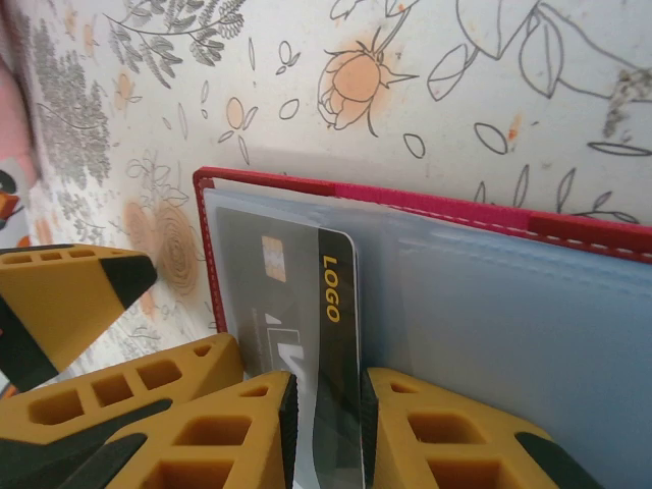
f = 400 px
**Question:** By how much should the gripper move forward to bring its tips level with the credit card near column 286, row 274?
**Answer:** 19 millimetres.

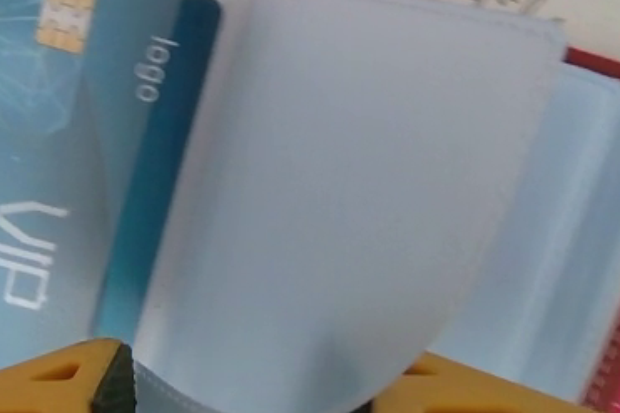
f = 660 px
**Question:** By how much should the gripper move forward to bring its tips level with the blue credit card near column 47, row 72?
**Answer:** 38 millimetres.

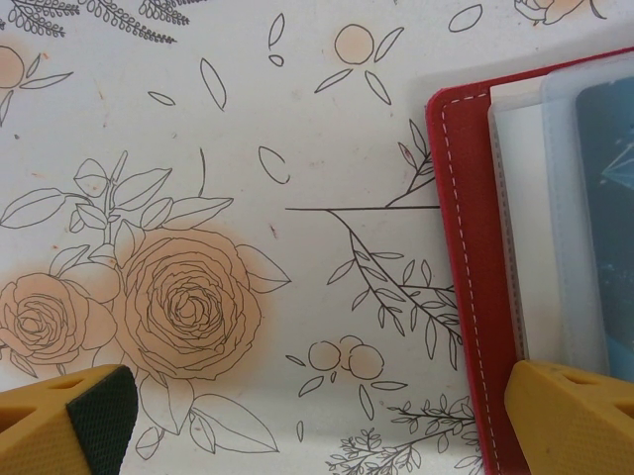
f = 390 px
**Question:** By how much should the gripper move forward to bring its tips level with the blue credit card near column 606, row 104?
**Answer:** 15 millimetres.

